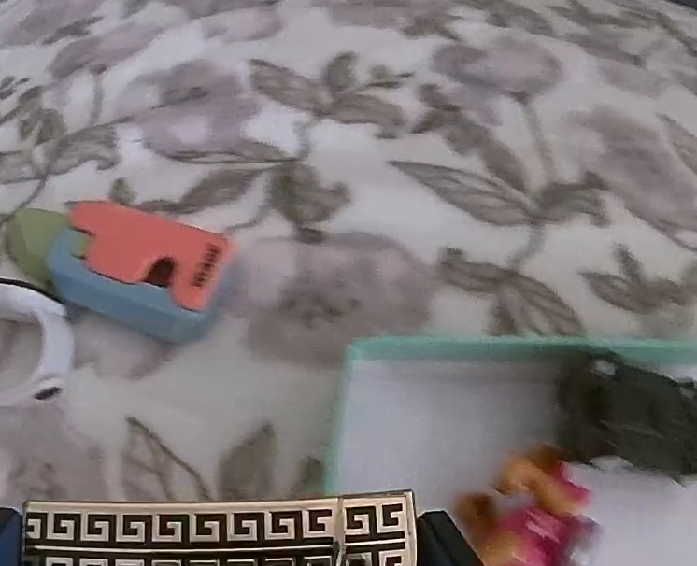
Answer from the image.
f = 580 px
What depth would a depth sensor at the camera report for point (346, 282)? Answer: 21.2 cm
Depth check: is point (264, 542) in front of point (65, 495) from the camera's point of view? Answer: yep
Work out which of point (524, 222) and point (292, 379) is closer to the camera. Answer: point (292, 379)
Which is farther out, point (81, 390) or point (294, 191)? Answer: point (294, 191)
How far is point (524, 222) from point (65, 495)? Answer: 20.3 cm
